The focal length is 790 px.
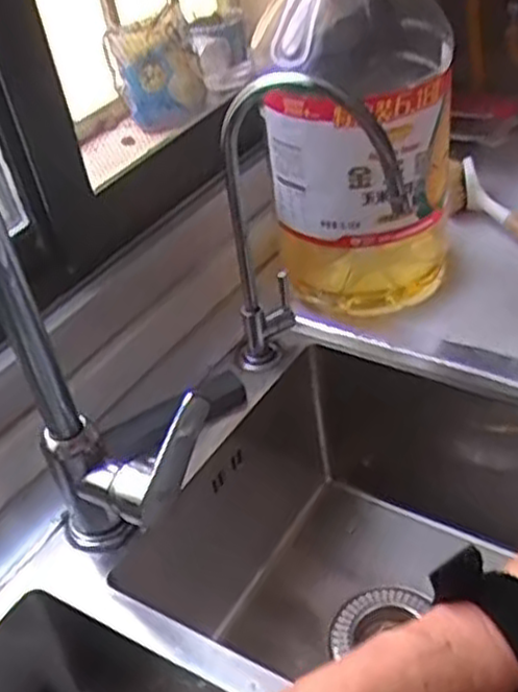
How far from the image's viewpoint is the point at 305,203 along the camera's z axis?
28.84 inches

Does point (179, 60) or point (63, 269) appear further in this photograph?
point (179, 60)

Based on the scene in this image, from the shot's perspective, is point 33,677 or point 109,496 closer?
point 109,496

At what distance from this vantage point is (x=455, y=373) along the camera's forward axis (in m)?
0.716

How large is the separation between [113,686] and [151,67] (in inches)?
26.40

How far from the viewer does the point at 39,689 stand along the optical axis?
668 millimetres

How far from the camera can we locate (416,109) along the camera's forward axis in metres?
0.677

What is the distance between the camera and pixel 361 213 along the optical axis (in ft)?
2.360

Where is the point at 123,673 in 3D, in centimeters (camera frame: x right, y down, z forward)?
(-10.2, 24.7, 59.5)

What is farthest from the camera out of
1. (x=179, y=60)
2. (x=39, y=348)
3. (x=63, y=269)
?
(x=179, y=60)

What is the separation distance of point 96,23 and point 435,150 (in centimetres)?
46.8

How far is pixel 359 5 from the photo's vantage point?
2.134ft

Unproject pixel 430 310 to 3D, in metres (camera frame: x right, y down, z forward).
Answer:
(0.177, -0.036, 0.806)

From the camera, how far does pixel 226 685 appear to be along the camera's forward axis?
0.510m

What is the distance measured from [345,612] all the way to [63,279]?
40.3cm

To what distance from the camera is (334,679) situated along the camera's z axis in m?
0.267

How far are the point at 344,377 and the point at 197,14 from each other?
0.605 meters

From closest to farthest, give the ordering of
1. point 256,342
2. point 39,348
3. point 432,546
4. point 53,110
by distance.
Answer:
1. point 39,348
2. point 53,110
3. point 256,342
4. point 432,546

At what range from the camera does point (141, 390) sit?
819mm

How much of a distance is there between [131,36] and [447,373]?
0.535 metres

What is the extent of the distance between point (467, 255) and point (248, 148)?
0.265m

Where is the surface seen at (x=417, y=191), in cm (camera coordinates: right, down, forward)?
(14.4, -14.0, 71.8)

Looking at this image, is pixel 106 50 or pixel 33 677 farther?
pixel 106 50
